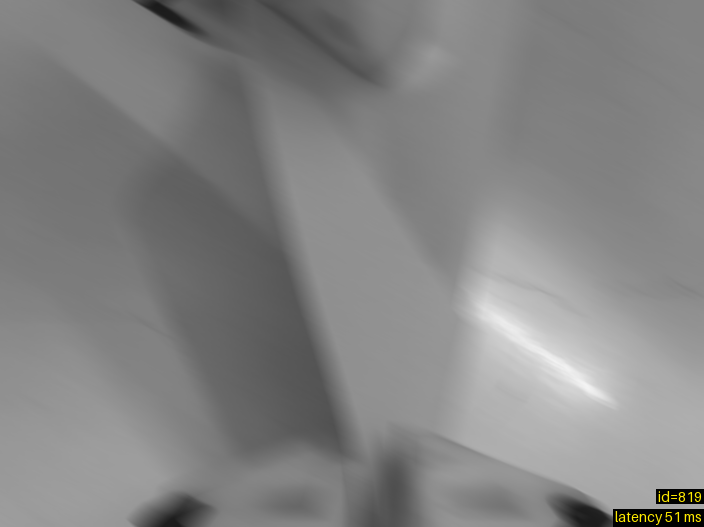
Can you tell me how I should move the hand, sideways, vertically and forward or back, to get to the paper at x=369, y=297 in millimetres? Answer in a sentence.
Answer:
The arm brings its fingertips to the paper at x=369, y=297 by translating the gripper 4 millimeters to the left, 9 millimeters up and 49 millimeters forward.
